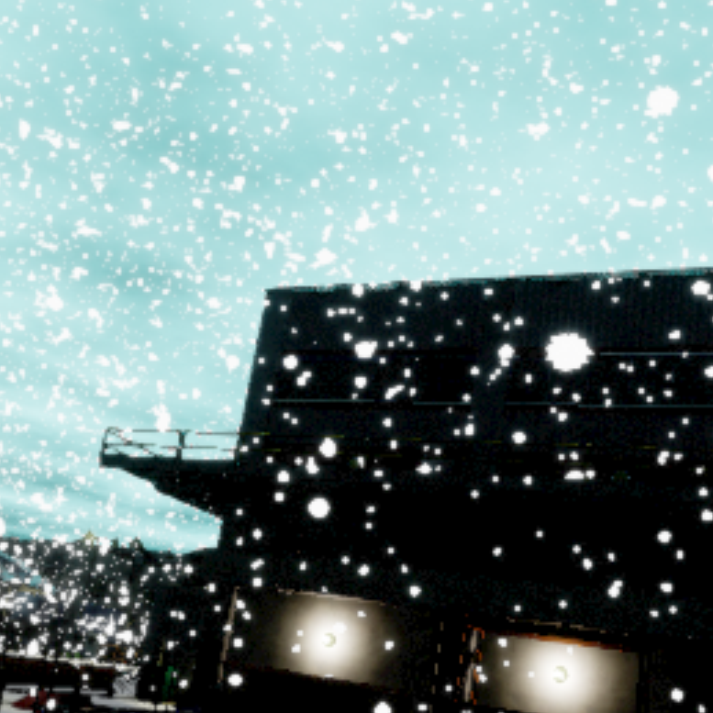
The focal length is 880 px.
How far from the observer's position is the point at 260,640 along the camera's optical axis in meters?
26.7

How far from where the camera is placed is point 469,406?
27058 millimetres

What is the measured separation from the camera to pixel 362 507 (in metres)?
27.1

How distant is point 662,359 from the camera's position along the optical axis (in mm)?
25474

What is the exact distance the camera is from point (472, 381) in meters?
27.5

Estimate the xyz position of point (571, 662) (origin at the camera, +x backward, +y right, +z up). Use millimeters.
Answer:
(-22941, 5771, -8355)

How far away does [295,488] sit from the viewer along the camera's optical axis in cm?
2786

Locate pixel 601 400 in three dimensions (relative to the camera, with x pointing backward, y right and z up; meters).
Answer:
(-25.66, 7.05, -1.49)

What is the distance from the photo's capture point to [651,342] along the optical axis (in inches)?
1010

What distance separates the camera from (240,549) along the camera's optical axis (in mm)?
27945

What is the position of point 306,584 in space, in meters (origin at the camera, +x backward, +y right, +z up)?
(-25.32, -1.47, -6.91)

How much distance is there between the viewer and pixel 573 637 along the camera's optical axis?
21.4 m

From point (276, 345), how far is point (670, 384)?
1281 centimetres
